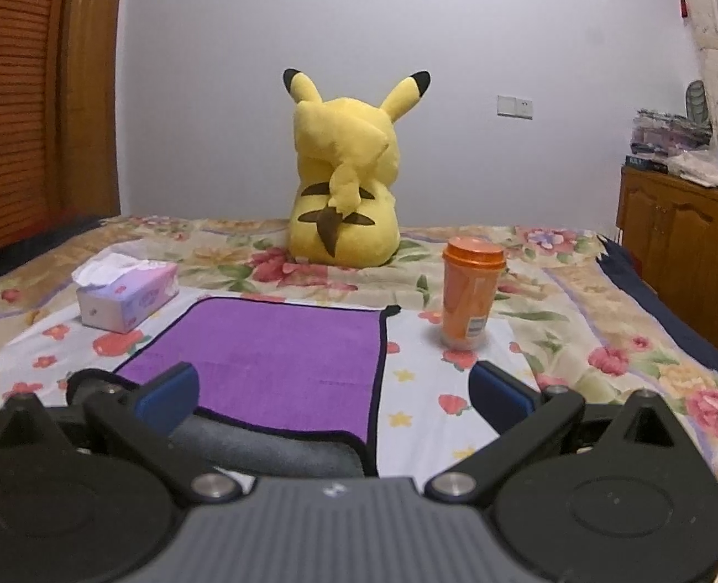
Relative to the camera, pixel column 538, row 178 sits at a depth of 170.1 centimetres.
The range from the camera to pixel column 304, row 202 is 83.5 centimetres.
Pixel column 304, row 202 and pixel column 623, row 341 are 66.9 centimetres apart.
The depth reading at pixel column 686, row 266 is 115.3 centimetres.
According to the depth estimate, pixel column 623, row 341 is 57.2 centimetres from the camera.
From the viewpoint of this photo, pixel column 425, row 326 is 58.3 centimetres away.
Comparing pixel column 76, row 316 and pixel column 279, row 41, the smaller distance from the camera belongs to pixel column 76, row 316.
